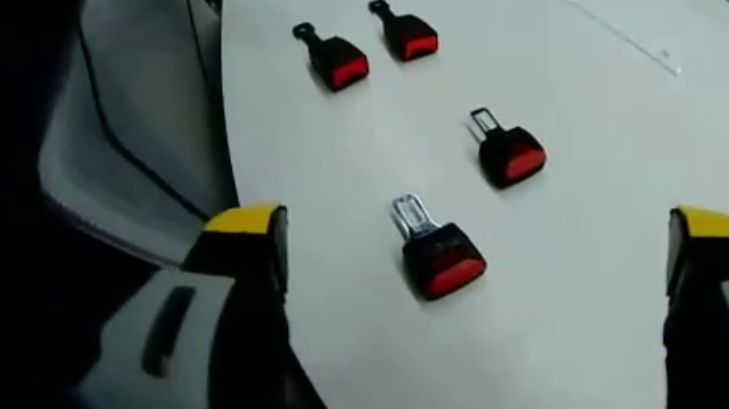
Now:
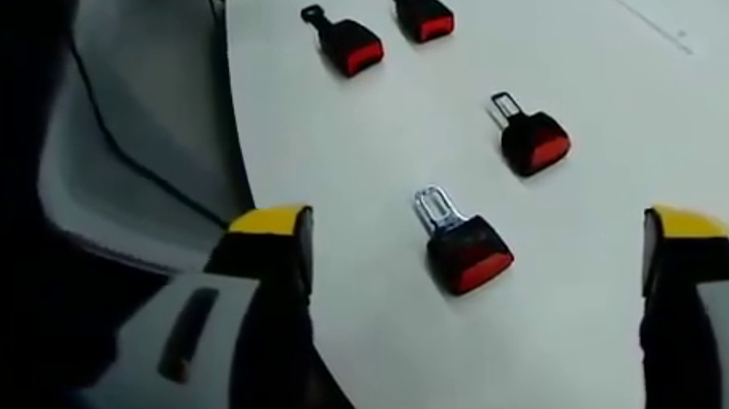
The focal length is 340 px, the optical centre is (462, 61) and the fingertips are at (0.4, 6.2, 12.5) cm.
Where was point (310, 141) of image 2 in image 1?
[296, 149]
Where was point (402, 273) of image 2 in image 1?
[378, 276]
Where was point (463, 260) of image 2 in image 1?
[436, 265]
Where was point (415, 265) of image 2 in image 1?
[391, 269]
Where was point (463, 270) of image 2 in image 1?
[436, 275]
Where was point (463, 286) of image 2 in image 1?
[437, 290]
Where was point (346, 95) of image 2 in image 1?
[333, 108]
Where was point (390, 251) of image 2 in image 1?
[366, 254]
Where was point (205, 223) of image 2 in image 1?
[192, 218]
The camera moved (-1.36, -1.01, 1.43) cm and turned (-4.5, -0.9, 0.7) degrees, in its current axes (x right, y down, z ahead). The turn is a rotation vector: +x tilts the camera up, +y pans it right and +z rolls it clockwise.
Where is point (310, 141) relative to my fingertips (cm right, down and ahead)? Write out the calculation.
Match in image 1: (296, 149)
Lens distortion: too large to triangulate
Depth by eye ≈ 28.2 cm
Right of the camera ≈ -14.0 cm
Down from the camera ≈ 7.4 cm
From the fingertips = (right, down, depth) − fingertips = (-14.0, 7.4, 28.2) − (0.4, 6.2, 12.5) = (-14.4, 1.2, 15.7) cm
Between the fingers? no
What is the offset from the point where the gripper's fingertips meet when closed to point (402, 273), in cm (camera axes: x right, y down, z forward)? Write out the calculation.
Match in image 1: (378, 276)
Lens distortion: too large to triangulate
Depth by eye ≈ 20.9 cm
Right of the camera ≈ -4.3 cm
Down from the camera ≈ 15.4 cm
From the fingertips = (right, down, depth) − fingertips = (-4.3, 15.4, 20.9) − (0.4, 6.2, 12.5) = (-4.7, 9.2, 8.4) cm
Between the fingers? no
